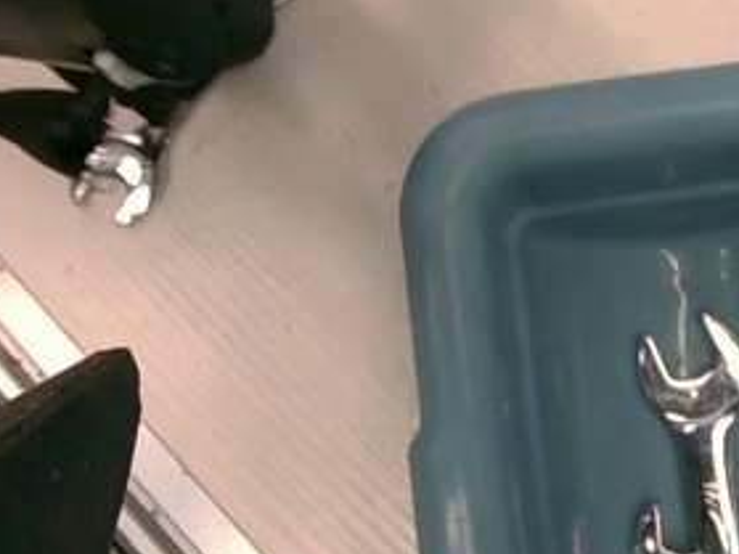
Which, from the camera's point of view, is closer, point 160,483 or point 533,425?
point 533,425

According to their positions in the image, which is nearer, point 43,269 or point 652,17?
point 652,17

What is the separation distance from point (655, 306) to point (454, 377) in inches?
3.75

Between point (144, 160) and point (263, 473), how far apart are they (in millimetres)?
114

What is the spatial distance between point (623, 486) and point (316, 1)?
0.191m

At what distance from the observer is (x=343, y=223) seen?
353 millimetres

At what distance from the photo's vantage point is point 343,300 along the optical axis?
352 millimetres

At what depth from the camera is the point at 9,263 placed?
0.374 m

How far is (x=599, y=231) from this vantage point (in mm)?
308

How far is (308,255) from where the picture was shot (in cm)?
35.5

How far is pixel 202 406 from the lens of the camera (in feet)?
1.175

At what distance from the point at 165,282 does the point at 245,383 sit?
44mm

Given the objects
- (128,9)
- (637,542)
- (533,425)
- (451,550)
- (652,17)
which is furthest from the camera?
(652,17)

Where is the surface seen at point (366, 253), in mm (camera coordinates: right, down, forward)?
(0, -8, 351)

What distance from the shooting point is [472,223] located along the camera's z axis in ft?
0.852

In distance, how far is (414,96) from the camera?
1.154 ft

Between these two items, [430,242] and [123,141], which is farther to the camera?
[123,141]

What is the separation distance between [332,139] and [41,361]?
0.415 ft

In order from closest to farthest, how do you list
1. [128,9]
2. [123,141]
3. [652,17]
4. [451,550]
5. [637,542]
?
[128,9] < [451,550] < [637,542] < [652,17] < [123,141]

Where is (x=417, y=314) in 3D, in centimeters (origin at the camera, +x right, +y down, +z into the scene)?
(1.2, 0.9, 26.1)

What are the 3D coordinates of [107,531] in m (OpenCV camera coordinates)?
(-0.034, 0.033, 0.143)

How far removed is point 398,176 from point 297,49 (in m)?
0.058

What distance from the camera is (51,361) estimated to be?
37.0cm
